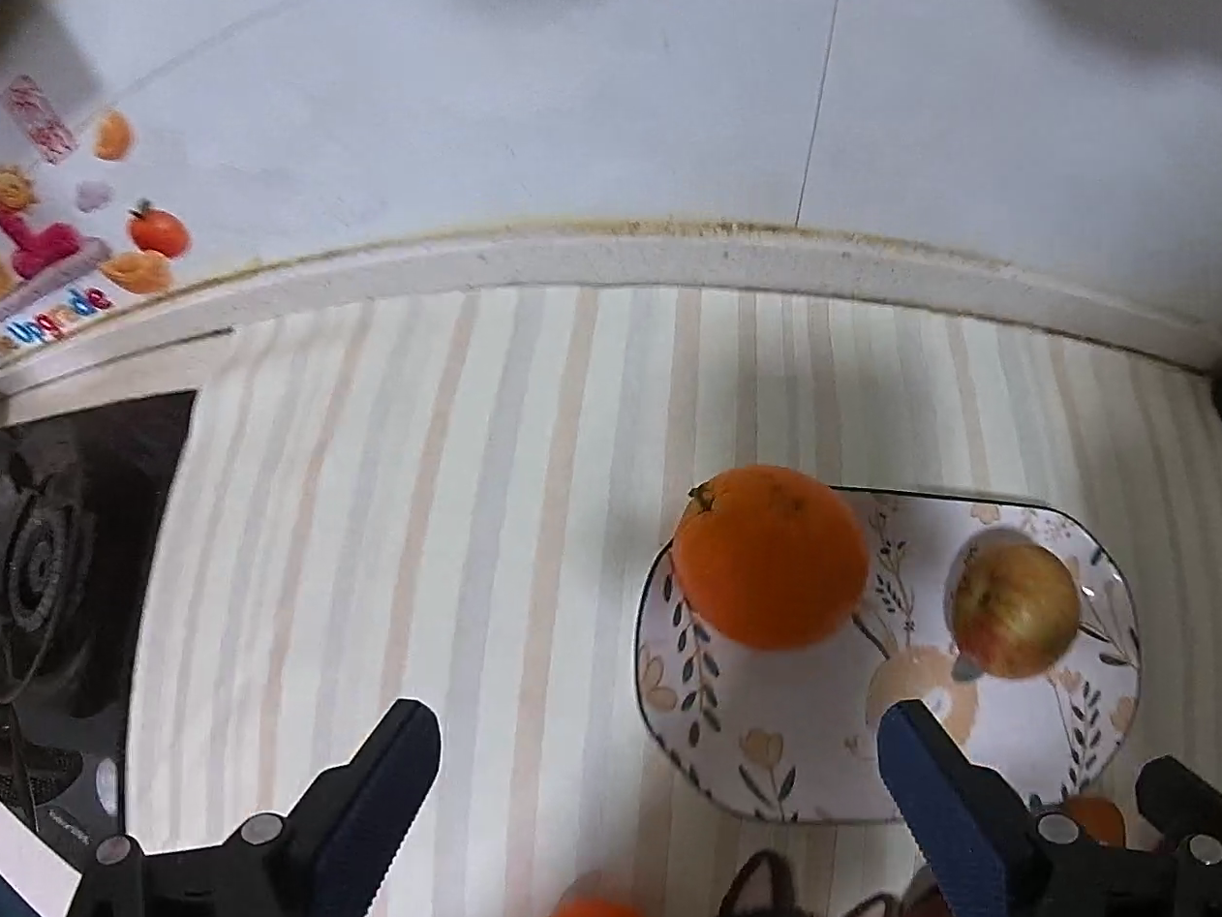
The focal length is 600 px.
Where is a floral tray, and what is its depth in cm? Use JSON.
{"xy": [773, 734], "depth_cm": 26.8}
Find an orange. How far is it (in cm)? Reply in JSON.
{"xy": [767, 541], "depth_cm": 21.8}
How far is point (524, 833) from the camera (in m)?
0.27
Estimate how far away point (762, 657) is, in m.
0.28
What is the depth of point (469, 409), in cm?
33.8
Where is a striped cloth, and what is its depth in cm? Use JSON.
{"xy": [434, 498], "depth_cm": 32.1}
